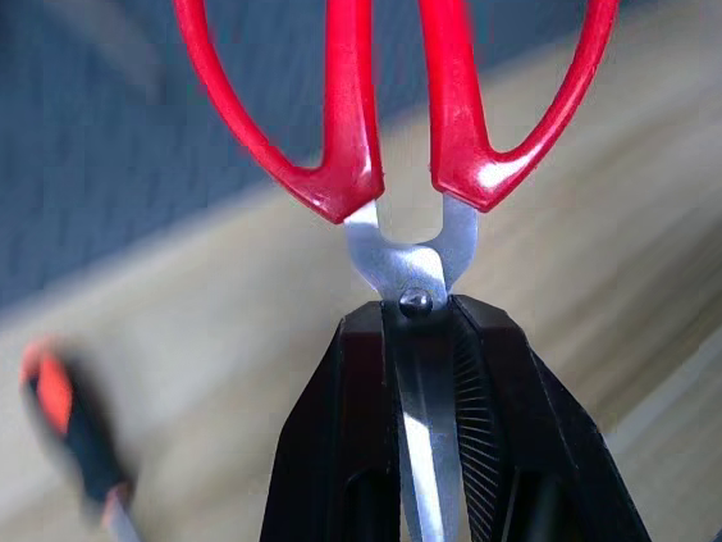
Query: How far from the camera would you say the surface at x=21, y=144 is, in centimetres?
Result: About 22.8 centimetres.
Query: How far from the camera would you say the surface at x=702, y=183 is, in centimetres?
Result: About 32.4 centimetres.
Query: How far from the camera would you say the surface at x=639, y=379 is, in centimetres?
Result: About 24.5 centimetres.
